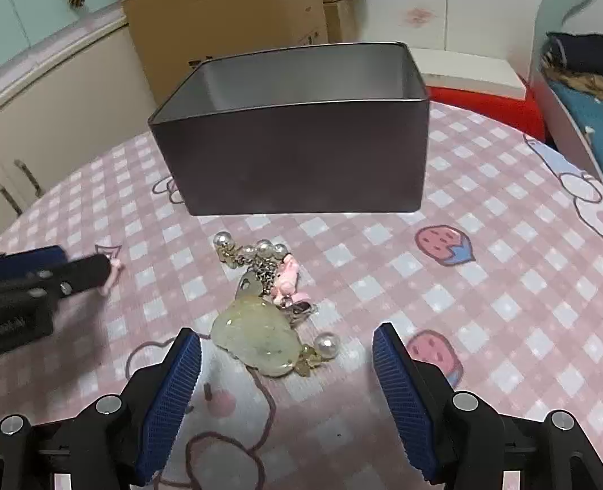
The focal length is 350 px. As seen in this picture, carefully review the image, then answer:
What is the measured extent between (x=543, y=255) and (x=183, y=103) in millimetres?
229

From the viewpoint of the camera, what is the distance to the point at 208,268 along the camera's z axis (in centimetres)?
18.4

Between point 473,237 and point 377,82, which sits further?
point 377,82

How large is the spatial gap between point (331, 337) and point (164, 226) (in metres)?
0.129

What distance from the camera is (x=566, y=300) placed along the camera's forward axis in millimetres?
138

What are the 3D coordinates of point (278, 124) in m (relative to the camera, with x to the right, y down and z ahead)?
(-0.010, -0.056, 0.158)

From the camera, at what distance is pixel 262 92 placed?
240 mm

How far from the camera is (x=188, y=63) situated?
794mm

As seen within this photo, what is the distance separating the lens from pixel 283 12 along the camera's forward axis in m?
0.647

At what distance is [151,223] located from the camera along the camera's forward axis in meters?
0.216

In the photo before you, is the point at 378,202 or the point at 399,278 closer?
the point at 399,278

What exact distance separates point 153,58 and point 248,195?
86.0cm

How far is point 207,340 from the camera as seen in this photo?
155mm

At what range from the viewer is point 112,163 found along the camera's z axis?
0.282 m

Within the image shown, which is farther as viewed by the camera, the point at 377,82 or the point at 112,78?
the point at 112,78

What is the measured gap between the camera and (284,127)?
0.522ft

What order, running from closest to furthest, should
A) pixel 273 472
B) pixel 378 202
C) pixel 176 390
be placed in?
1. pixel 176 390
2. pixel 273 472
3. pixel 378 202

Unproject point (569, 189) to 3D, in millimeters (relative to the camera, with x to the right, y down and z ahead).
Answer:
(183, -38, 186)

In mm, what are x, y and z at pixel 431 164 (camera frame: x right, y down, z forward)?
(85, -53, 216)

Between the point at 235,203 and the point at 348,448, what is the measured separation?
14.4 centimetres

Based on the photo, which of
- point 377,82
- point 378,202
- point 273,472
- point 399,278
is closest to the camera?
point 273,472

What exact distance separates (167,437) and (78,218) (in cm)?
22.2

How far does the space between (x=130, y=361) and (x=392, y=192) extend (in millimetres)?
159
